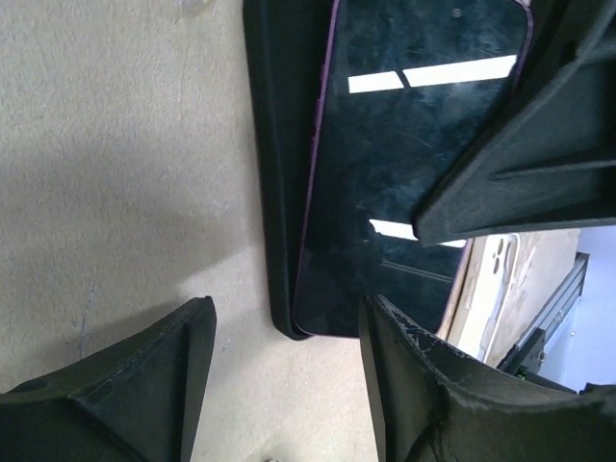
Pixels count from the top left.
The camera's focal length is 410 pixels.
camera depth of the spot at (22, 21) ... 4.1 inches
the spot at (111, 23) camera range ... 4.6 inches
camera depth of the spot at (552, 341) ... 23.7 inches
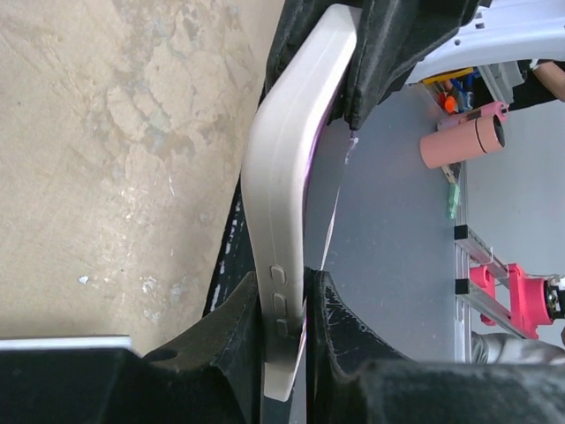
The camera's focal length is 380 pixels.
camera depth of the spot at (295, 191) ... 2.7 inches
the spot at (265, 25) camera range ... 17.8 inches
camera depth of the spot at (483, 303) ... 28.2 inches
